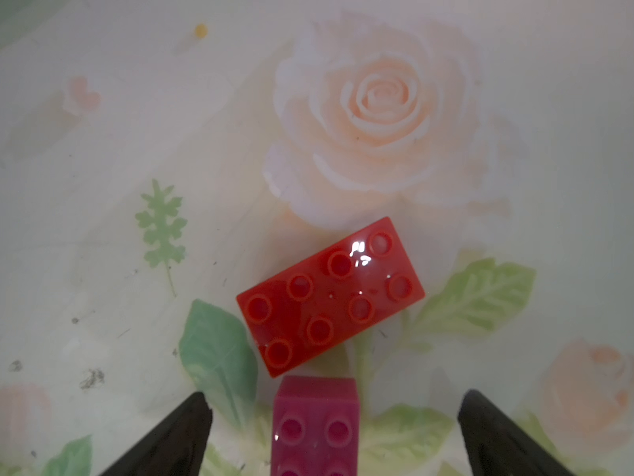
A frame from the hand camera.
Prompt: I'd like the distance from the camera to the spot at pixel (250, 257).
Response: 11.8 centimetres

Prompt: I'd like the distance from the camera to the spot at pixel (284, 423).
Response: 8.3 centimetres

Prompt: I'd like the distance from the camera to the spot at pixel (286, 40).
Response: 12.3 centimetres

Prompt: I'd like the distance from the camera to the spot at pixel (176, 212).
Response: 12.2 centimetres

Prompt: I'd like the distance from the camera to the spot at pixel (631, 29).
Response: 11.3 centimetres

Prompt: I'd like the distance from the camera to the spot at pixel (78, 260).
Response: 12.3 centimetres

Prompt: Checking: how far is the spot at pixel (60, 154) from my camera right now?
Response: 12.7 centimetres

